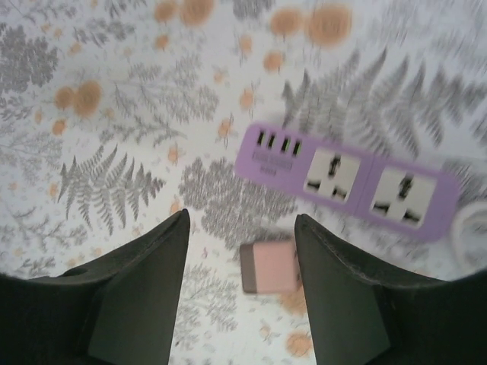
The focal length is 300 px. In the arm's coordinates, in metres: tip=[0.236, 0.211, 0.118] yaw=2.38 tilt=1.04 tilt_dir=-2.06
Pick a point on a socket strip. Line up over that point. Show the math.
Socket strip: pixel (408, 198)
Going straight down, the gripper lands at: (301, 217)
Offset right in the picture ≈ 0.080 m
Offset up in the picture ≈ 0.013 m
Picture right, in the arm's axes = (cos(yaw), sin(yaw)) = (cos(2.38), sin(2.38)) = (-0.724, 0.690)
Picture up, in the arm's axes = (-sin(yaw), cos(yaw)) = (-0.690, -0.724)
Move = offset right * picture right + offset up * picture up = 0.080 * (-0.724, 0.690) + 0.013 * (-0.690, -0.724) = (-0.067, 0.046) m
Goal = tip + move = (0.236, 0.211) + (-0.067, 0.046) = (0.169, 0.257) m
Length of the move = sqrt((-0.067)^2 + 0.046^2) = 0.081 m
Lined up to begin with (within 0.02 m)? 0.081 >= 0.02, so no
